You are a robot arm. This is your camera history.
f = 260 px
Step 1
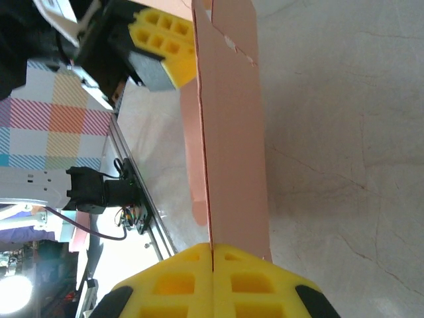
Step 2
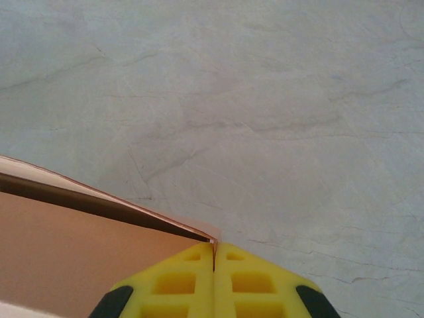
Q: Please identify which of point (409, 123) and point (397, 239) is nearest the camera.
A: In this photo, of point (409, 123) and point (397, 239), the one closer to the camera is point (397, 239).
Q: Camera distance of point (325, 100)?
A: From the lens, point (325, 100) is about 27.0 cm away.
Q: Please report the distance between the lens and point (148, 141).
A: Relative to the camera, point (148, 141) sits at a depth of 24.9 cm.
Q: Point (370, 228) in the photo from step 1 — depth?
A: Point (370, 228) in the photo from step 1 has a depth from the camera of 20.1 cm.
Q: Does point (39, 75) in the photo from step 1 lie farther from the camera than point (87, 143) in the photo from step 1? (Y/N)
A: N
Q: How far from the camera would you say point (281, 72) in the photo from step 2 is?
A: Point (281, 72) in the photo from step 2 appears at a camera distance of 28.8 cm.
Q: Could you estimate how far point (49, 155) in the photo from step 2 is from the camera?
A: Measured from the camera, point (49, 155) in the photo from step 2 is 24.3 cm away.
